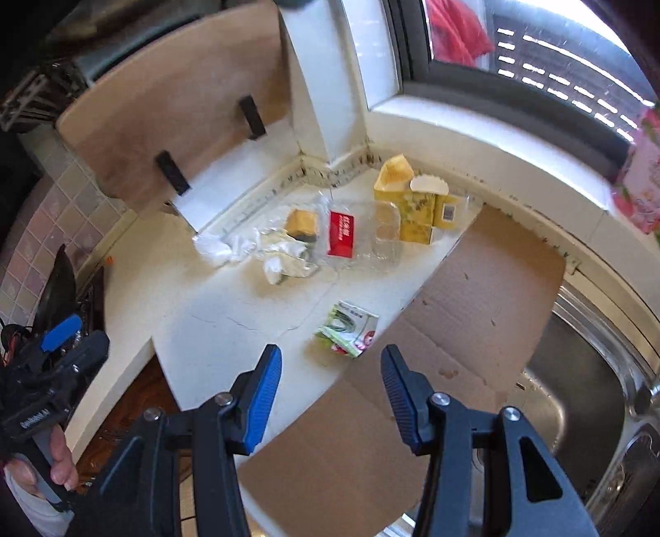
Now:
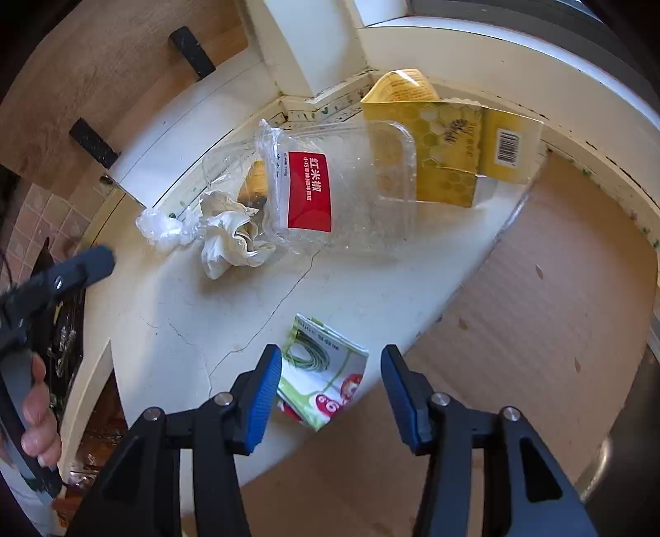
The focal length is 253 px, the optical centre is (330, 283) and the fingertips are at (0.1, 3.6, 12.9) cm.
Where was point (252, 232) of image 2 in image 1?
[304, 256]
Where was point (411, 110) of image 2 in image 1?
[399, 194]
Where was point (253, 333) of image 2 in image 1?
[303, 317]
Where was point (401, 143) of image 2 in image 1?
[393, 212]
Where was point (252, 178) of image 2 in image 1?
[295, 221]
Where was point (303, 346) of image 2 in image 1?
[339, 320]
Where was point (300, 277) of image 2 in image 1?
[332, 284]
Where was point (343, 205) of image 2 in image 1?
[357, 242]
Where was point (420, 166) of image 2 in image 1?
[402, 223]
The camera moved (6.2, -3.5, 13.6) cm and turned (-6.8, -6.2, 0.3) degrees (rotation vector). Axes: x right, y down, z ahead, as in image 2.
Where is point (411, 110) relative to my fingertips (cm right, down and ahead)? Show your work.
Match in image 1: (399, 194)
Lens distortion: too large to triangulate
Depth by eye ≈ 12.0 cm
Right of the camera ≈ 4.8 cm
Down from the camera ≈ -10.4 cm
Offset = (right, down, depth) − fingertips = (4.8, -10.4, 12.0) − (0.1, 3.6, 12.9) = (4.7, -14.0, -0.9) cm
Between the fingers? no
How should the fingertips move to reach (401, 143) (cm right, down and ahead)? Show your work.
Match in image 1: (393, 212)
Lens distortion: too large to triangulate
Depth by eye ≈ 12.6 cm
Right of the camera ≈ 4.1 cm
Down from the camera ≈ -8.1 cm
Offset = (right, down, depth) − fingertips = (4.1, -8.1, 12.6) − (0.1, 3.6, 12.9) = (4.0, -11.7, -0.3) cm
Between the fingers? no
